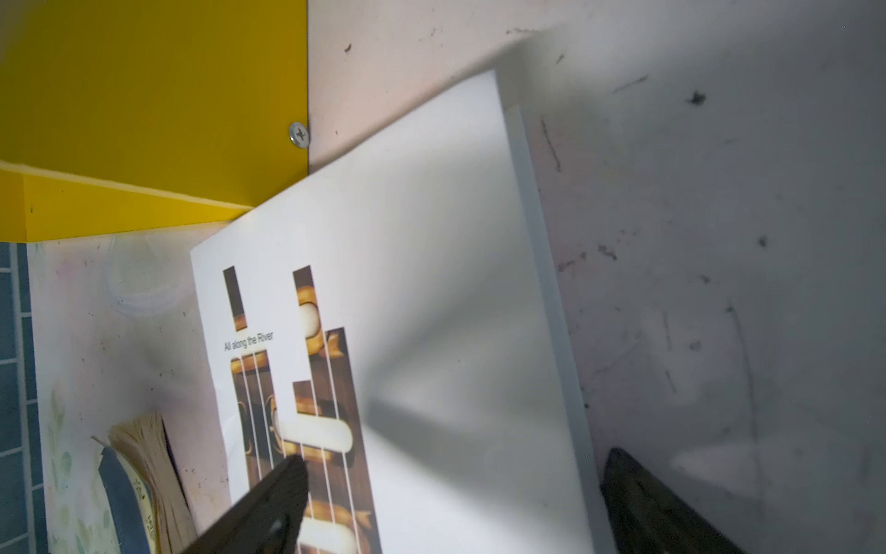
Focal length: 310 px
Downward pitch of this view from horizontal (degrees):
60
